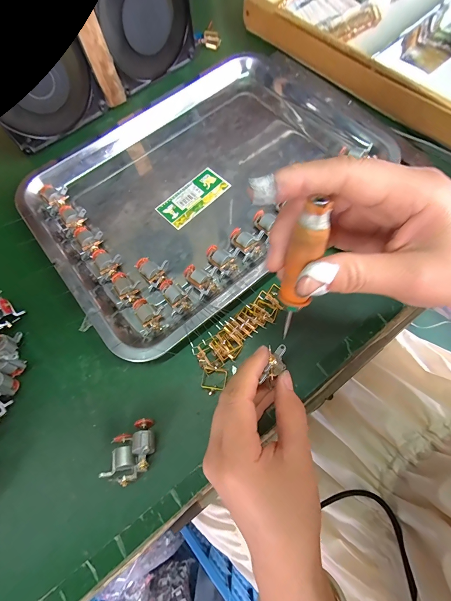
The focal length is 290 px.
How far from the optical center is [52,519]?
8.64 inches

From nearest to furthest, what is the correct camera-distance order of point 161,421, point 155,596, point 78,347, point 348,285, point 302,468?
point 348,285, point 302,468, point 161,421, point 78,347, point 155,596

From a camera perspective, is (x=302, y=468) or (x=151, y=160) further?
(x=151, y=160)

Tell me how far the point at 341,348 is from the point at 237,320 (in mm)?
92

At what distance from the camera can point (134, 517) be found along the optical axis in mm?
216

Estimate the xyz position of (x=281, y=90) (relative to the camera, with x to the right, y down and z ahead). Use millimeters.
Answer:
(71, -266, 369)

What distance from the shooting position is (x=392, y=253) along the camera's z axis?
0.14 m

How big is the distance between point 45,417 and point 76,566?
0.363ft

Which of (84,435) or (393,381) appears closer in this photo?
(84,435)

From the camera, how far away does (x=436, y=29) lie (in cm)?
38.0

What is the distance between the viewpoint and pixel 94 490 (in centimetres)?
22.4

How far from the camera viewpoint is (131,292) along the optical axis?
26.8cm

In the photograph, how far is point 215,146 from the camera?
0.35 metres

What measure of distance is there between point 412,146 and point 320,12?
0.23 m

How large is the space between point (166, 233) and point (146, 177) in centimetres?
8.1

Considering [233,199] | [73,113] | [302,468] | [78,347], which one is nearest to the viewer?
[302,468]

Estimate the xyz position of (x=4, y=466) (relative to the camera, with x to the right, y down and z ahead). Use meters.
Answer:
(-0.182, 0.137, 0.240)

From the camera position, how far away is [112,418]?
0.796 feet

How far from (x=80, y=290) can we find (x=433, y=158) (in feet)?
1.26

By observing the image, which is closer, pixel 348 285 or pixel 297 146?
pixel 348 285

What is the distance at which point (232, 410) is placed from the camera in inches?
6.90

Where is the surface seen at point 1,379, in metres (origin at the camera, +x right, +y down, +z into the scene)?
(-0.185, 0.065, 0.240)

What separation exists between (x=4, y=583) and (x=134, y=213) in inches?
12.68
